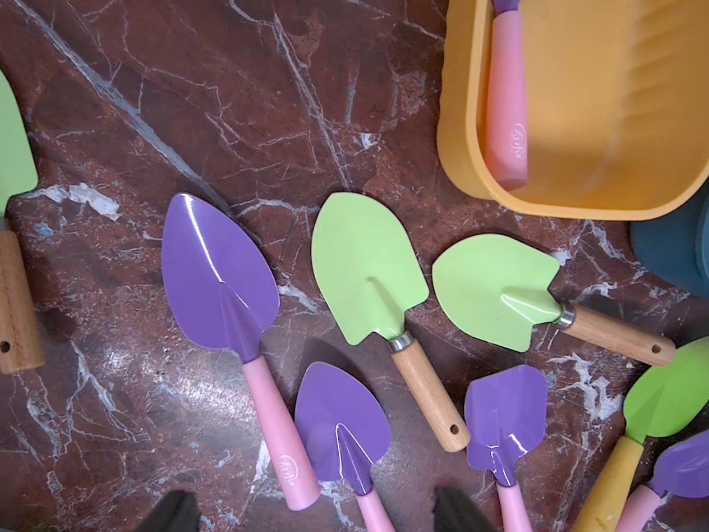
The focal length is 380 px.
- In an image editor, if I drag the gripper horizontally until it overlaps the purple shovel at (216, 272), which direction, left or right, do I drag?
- left
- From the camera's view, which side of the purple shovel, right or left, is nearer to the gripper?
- right
